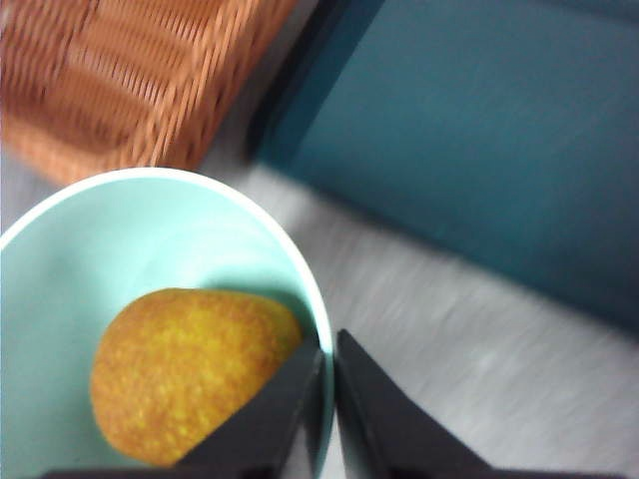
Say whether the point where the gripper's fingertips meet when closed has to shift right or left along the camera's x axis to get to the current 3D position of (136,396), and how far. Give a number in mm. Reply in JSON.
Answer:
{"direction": "left", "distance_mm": 45}

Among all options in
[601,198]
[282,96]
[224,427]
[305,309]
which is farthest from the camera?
[282,96]

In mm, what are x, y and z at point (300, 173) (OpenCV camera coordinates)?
(-15, -36, 248)

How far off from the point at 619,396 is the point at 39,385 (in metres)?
0.211

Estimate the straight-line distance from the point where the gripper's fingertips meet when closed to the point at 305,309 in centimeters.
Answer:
1.5

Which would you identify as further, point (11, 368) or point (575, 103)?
point (575, 103)

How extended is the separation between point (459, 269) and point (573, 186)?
0.212 feet

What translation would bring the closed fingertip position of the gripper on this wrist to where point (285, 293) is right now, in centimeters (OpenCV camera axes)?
(-1.4, -1.2, 1.7)

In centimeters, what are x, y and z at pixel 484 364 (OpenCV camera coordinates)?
(7.1, 5.7, 20.3)

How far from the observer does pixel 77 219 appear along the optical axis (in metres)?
0.121

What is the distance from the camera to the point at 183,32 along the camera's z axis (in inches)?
11.48

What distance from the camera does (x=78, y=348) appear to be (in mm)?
137

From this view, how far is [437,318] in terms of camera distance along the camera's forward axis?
21.3 cm

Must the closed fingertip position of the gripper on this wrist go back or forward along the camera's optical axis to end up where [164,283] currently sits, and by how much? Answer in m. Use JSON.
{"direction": "forward", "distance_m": 0.028}

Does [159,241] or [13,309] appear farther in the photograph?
[159,241]

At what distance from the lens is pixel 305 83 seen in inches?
10.39

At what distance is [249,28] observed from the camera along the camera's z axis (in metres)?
0.242

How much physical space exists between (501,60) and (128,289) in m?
0.210

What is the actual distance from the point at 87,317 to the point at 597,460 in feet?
0.657

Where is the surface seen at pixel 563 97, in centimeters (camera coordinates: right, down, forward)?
(11.6, -6.9, 22.3)

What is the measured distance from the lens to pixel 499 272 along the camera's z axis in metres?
0.209

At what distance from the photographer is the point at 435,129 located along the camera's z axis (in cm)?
23.5

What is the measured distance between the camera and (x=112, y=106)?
28.9 cm

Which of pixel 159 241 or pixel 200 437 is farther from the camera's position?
pixel 159 241

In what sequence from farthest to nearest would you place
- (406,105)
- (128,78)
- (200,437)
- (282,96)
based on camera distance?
(128,78) > (282,96) > (406,105) > (200,437)

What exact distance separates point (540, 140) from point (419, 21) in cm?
9.7

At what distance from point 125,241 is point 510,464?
6.91 inches
